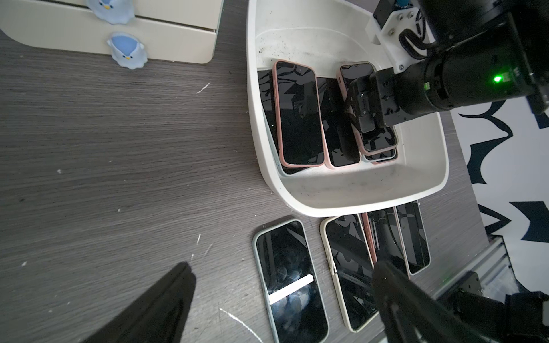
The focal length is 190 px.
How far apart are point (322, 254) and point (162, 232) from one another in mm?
212

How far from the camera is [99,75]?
20.1 centimetres

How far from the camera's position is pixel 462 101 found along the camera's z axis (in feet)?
0.603

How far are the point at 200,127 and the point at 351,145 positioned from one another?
23.8 centimetres

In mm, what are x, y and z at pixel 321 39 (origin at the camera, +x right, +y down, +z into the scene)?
(72, -202, 327)

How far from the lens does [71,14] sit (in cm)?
16.0

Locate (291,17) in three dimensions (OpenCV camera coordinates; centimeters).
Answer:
(1.8, -20.5, 28.3)

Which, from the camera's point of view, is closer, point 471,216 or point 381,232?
point 381,232

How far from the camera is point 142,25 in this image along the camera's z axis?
7.16 inches

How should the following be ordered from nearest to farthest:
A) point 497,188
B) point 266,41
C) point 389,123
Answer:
point 389,123, point 266,41, point 497,188

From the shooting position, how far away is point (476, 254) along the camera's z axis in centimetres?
46.9

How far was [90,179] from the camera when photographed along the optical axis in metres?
0.183

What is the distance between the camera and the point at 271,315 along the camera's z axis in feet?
0.749

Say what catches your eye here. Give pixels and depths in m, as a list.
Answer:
- cream-white storage box [356, 208]: 0.219 m
- top phone [356, 71]: 0.336 m

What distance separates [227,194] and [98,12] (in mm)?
185

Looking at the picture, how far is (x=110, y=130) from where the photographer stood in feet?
0.645

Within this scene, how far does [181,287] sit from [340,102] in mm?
324

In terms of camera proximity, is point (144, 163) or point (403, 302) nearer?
point (403, 302)
